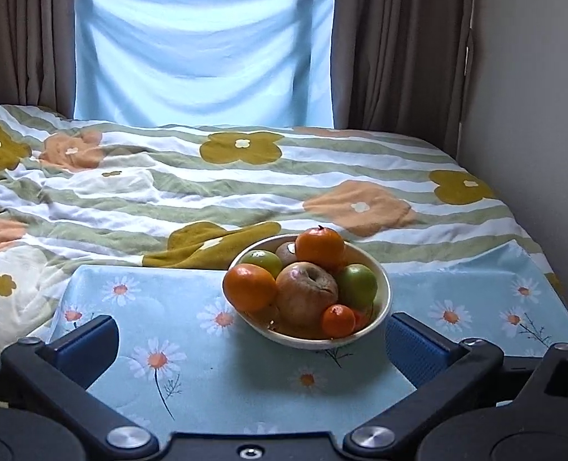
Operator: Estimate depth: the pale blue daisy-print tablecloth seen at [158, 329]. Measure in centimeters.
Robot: Estimated at 46 centimeters.
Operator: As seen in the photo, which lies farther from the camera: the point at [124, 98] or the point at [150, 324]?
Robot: The point at [124, 98], I'd say.
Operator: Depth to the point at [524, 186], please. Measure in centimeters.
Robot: 121 centimeters.
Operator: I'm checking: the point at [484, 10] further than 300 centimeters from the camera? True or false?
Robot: False
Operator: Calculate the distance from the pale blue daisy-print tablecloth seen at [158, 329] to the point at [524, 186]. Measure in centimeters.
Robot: I'd say 124 centimeters.
